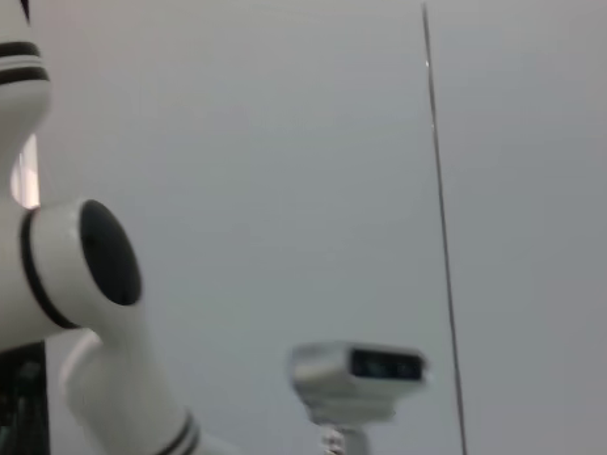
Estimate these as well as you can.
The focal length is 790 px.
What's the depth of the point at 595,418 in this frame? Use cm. 75.7 centimetres.
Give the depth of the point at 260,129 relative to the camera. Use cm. 79.4 centimetres.
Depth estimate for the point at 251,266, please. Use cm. 77.8 centimetres.
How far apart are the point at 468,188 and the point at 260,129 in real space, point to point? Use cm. 21.5 centimetres.
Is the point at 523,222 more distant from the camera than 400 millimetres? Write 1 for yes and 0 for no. 1
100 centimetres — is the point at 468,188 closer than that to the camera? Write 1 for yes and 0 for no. 1
